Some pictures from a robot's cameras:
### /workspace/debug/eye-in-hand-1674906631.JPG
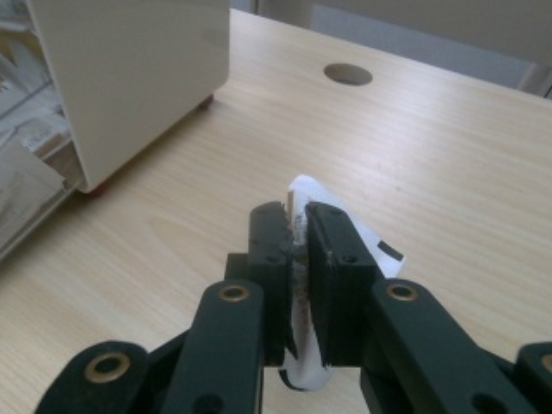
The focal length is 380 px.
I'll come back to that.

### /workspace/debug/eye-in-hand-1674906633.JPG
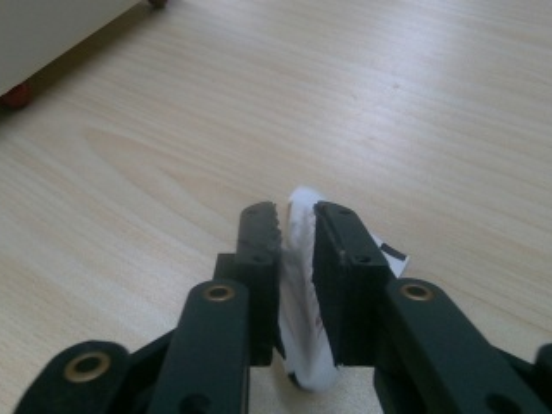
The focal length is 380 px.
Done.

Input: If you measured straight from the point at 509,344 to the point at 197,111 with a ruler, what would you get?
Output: 6.3 inches
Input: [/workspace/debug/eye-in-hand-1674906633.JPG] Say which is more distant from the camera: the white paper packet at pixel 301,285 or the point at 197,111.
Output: The point at 197,111
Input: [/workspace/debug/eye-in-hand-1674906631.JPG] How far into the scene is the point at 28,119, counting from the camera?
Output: 7.3 inches
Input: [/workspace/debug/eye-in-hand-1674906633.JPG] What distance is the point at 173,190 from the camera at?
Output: 6.1 inches
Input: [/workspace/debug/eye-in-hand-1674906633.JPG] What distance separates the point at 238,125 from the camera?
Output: 7.1 inches
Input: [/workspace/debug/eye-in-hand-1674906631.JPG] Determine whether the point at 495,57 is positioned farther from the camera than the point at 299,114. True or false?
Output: True
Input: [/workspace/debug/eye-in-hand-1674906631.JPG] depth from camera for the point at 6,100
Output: 7.3 inches
